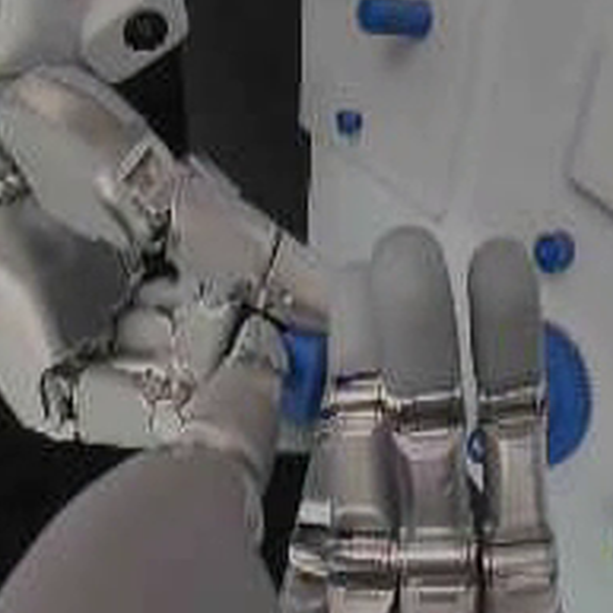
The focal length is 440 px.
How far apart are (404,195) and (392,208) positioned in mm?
12

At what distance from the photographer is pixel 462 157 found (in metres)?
0.212

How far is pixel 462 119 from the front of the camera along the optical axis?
0.208 meters

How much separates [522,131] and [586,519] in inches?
5.88

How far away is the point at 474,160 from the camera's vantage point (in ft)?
0.679

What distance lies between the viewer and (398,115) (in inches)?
9.45

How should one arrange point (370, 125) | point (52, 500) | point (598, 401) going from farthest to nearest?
point (52, 500), point (370, 125), point (598, 401)

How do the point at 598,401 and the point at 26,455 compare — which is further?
the point at 26,455

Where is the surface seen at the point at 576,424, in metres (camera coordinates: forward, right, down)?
(0.180, 0.127, 0.036)

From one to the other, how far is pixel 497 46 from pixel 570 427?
141mm

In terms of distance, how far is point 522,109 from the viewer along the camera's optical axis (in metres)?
0.180

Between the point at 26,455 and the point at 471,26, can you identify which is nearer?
the point at 471,26

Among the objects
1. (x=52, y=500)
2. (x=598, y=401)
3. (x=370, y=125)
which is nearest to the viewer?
(x=598, y=401)

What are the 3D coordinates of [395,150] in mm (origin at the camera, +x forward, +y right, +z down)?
(248, 50, -72)

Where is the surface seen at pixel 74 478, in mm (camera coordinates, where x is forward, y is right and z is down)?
(657, -404, 223)

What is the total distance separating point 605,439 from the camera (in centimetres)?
17.2

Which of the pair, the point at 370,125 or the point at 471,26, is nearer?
the point at 471,26

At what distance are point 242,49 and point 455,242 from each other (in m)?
0.262

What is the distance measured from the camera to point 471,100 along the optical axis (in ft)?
0.658

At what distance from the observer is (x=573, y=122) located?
0.527 ft

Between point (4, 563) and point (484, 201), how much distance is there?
0.748 m

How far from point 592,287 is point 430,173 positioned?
0.314ft

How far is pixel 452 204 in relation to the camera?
224 millimetres
